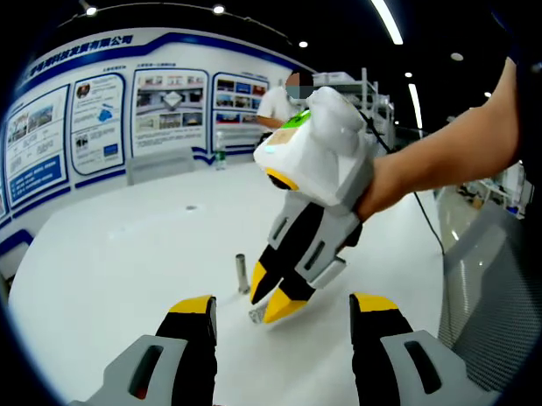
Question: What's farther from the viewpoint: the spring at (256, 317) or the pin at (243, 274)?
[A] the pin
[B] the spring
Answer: [A] the pin

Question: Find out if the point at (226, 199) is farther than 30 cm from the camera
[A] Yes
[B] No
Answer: [A] Yes

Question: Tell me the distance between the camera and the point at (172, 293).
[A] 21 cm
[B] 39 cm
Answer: [A] 21 cm

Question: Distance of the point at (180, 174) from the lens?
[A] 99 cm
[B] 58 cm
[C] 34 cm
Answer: [A] 99 cm

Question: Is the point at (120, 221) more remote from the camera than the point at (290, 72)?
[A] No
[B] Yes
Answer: [A] No

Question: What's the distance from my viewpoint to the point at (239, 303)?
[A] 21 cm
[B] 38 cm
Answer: [A] 21 cm

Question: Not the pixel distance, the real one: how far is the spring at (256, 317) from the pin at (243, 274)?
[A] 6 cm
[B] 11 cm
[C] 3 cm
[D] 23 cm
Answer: [A] 6 cm

